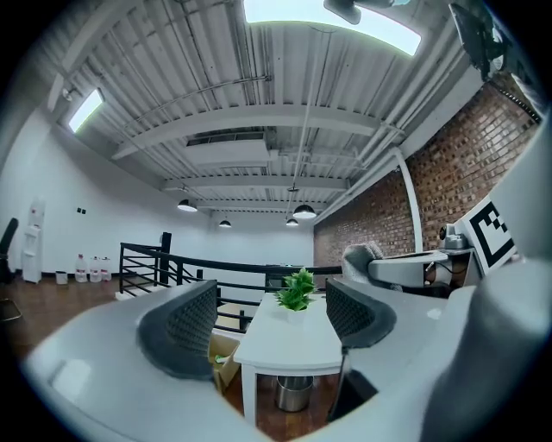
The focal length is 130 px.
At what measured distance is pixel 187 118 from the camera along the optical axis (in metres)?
1.526

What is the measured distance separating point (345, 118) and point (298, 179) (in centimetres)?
201.7

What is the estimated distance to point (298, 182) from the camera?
3336mm

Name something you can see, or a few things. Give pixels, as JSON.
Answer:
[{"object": "metal bin", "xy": [295, 393]}, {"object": "potted plant", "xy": [297, 290]}]

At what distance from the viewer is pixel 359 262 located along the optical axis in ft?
0.553

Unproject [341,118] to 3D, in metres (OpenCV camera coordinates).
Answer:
(0.885, -1.328, 1.392)

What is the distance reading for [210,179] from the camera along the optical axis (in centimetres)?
343.1

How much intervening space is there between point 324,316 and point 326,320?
6.1 cm

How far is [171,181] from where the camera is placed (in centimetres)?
347.8

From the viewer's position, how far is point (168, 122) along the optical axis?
5.127 feet

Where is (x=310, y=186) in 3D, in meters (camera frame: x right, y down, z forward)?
(0.916, -0.828, 3.308)

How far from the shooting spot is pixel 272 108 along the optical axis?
145.3 cm

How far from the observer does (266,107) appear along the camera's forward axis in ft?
4.797
